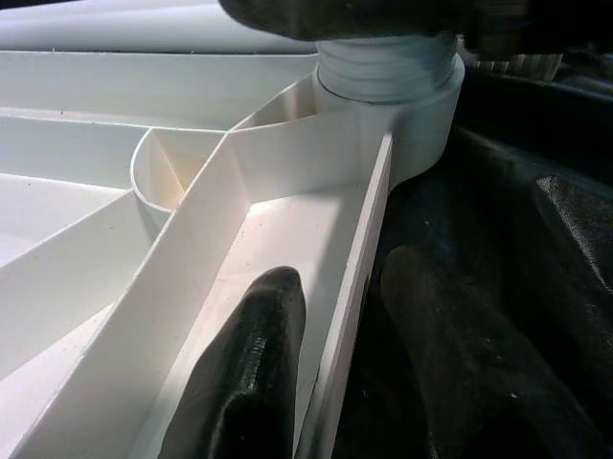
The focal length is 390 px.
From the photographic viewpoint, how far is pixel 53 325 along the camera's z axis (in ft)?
0.422

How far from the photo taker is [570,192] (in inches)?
5.16

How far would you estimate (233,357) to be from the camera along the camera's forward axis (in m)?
0.063

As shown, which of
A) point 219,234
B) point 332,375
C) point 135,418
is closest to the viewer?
point 332,375

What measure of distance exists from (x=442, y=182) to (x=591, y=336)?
0.071 m

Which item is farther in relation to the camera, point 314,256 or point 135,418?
point 314,256

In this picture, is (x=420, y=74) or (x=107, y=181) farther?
(x=107, y=181)

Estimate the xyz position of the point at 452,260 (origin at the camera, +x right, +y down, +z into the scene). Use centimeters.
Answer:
(4.7, 1.0, 12.7)

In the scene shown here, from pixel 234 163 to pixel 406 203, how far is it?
0.221ft

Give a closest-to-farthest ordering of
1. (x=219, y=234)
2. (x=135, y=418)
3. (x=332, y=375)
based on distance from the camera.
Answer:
(x=332, y=375) < (x=135, y=418) < (x=219, y=234)

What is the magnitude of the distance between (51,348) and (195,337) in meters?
0.049

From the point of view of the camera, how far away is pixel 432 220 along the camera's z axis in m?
0.141

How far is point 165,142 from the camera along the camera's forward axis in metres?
0.158

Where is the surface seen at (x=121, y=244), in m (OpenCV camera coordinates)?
(-0.067, 0.005, 0.140)

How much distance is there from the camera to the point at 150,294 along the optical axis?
10.9 centimetres

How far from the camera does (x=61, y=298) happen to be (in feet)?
0.421

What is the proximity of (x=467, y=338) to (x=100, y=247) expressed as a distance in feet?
0.396

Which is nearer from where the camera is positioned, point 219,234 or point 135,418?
point 135,418

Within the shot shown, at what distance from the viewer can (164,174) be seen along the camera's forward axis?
16.0 centimetres

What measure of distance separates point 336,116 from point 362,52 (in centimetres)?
2.7

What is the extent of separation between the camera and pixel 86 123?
0.545ft

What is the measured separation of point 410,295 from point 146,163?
0.377ft

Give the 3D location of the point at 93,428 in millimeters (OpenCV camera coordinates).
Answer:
(-51, 47, 92)
